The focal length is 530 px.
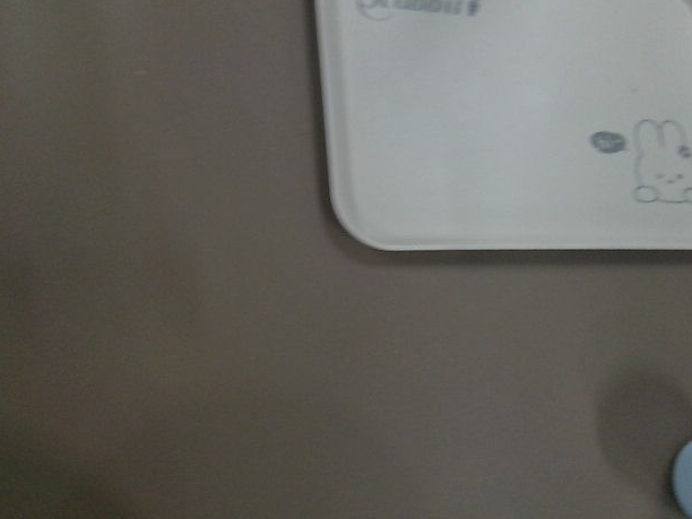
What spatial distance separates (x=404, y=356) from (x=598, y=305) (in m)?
0.140

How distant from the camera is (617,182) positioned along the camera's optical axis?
0.366 m

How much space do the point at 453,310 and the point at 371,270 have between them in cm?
5.8

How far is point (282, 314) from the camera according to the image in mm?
307

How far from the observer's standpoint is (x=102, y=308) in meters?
0.288

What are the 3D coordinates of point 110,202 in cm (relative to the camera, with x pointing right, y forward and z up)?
(-13.3, 29.7, 3.2)

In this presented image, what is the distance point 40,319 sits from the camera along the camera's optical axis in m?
0.281

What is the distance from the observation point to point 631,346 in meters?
0.350

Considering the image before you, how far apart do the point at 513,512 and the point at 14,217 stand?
0.333 meters

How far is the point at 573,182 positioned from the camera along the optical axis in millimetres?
359

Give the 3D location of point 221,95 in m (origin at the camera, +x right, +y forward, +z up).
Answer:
(-0.076, 0.319, 0.099)

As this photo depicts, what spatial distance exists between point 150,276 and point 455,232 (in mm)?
185

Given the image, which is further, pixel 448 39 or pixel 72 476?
pixel 448 39

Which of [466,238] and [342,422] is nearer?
[342,422]

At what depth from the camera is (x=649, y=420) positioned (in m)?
0.344

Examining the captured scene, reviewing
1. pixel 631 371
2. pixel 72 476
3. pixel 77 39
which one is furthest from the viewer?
pixel 631 371

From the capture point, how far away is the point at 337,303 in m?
0.314

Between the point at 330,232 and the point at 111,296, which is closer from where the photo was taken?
the point at 111,296

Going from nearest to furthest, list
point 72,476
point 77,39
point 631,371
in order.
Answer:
point 72,476
point 77,39
point 631,371

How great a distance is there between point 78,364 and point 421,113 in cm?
25.2

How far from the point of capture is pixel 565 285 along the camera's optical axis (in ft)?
1.139

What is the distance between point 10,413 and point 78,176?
130 mm

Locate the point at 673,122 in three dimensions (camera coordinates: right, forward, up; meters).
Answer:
(0.241, 0.384, 0.101)
